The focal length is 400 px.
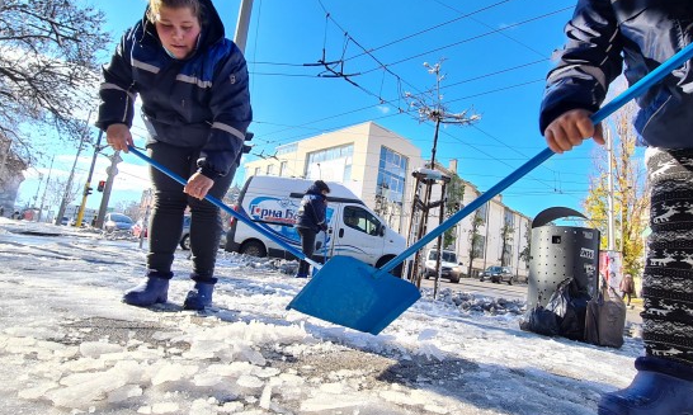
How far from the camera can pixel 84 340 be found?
4.11 feet

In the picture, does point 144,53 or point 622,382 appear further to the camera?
point 144,53

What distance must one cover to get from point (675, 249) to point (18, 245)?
6460 millimetres

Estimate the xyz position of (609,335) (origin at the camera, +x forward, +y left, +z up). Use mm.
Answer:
(2644, -1820, -886)

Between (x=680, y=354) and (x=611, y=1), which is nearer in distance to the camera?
(x=680, y=354)

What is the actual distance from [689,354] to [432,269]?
1693cm

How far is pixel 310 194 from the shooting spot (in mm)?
6515

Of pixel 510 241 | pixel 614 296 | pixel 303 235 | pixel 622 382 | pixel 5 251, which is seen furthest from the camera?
pixel 510 241

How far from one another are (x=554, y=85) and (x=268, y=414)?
4.04ft

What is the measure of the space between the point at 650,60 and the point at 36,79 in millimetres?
13250

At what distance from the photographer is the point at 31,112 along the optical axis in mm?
11133

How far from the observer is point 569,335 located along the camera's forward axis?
2.75 metres

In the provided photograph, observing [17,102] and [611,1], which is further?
[17,102]

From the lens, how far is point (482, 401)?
3.64 feet

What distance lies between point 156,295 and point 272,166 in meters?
42.7

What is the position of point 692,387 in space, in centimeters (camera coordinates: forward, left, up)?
(100, -92, -48)

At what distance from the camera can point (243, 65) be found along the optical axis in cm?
214

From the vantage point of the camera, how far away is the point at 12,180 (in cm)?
3486

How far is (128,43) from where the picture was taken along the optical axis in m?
2.05

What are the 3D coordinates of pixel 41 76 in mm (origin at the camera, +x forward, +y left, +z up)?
(10662, 7761, 3331)

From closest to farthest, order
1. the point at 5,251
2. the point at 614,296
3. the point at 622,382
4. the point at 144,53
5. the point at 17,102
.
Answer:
the point at 622,382
the point at 144,53
the point at 614,296
the point at 5,251
the point at 17,102

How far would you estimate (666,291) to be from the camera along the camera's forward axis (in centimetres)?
109

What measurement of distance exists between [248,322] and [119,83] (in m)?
1.37
